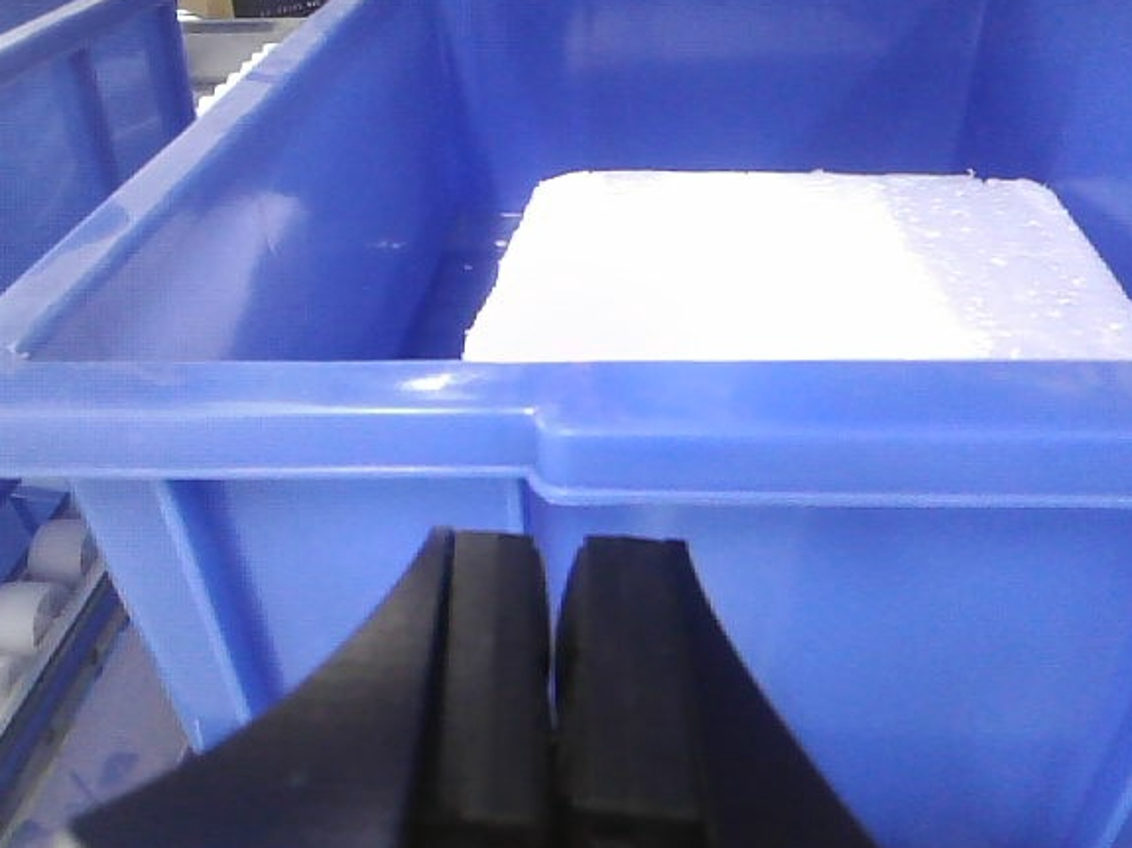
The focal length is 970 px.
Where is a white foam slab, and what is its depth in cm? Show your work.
Position in the image: (808, 264)
Endpoints: (498, 267), (1104, 264)
Size in pixels = √((1104 - 498)² + (267 - 264)²) = 606 px
Actual size ≈ 24.3 cm
Distance from the camera = focal length · actual size / size in pixels = 970 · 24.3 / 606 = 38.9 cm
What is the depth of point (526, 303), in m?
0.378
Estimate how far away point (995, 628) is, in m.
0.200
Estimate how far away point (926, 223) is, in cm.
43.0
